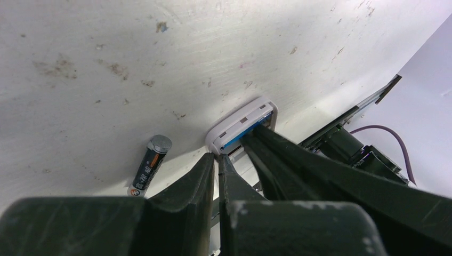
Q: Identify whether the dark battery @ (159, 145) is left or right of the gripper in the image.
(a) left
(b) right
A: (a) left
